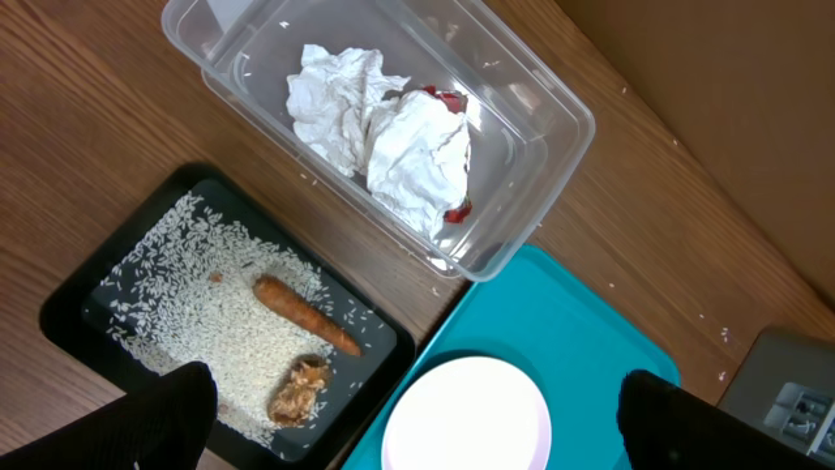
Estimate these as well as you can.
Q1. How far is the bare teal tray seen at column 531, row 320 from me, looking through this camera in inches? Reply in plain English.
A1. The z-distance from the camera to the bare teal tray seen at column 531, row 320 is 18.7 inches.

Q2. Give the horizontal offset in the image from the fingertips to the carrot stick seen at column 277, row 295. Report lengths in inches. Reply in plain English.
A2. The lateral move that lines the hand up with the carrot stick is 5.1 inches to the left.

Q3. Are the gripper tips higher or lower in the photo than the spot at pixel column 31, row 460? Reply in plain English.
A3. In the photo, the gripper tips appear higher than the spot at pixel column 31, row 460.

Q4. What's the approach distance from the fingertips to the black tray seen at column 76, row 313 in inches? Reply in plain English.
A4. In the gripper's forward direction, the gap from the tips to the black tray seen at column 76, row 313 measures 8.9 inches.

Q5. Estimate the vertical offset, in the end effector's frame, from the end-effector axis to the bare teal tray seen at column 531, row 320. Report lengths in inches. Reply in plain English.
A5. The TCP, moving up or down in the gripper's own frame to center on the bare teal tray seen at column 531, row 320, needs to go 8.7 inches down.

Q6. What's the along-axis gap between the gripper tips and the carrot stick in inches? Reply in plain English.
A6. The remaining forward travel before the fingers are even with the carrot stick is 9.8 inches.

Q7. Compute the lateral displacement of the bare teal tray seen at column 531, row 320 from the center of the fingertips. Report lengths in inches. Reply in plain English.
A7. Laterally, the bare teal tray seen at column 531, row 320 lies away from the gripper tips by 4.9 inches to the right.

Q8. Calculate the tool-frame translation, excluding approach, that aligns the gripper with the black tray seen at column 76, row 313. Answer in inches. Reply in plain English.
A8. In gripper coordinates, pointing the fingers straight at the black tray seen at column 76, row 313 calls for a shift of 11.7 inches to the left and 5.8 inches down.

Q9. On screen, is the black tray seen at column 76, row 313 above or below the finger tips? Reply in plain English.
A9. In the photo, the black tray seen at column 76, row 313 is above the finger tips.

